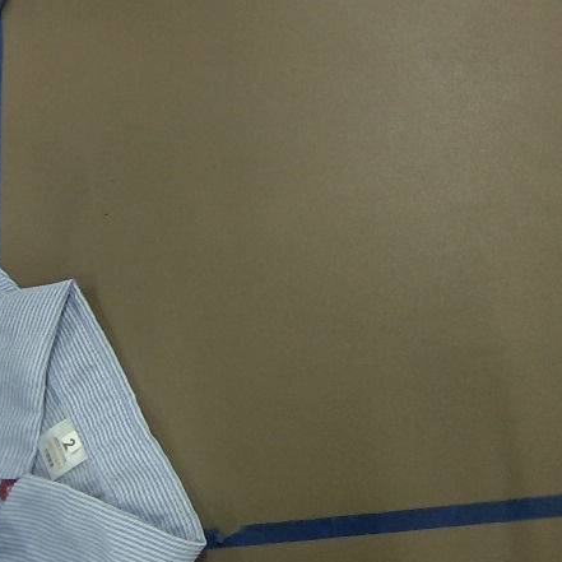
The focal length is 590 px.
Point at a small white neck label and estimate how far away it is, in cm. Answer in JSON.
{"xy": [60, 447], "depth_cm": 31.7}
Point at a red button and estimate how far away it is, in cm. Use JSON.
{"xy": [1, 491], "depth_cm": 31.5}
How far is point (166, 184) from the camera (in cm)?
34.6
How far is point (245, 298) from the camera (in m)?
0.322
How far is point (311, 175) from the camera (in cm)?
33.3
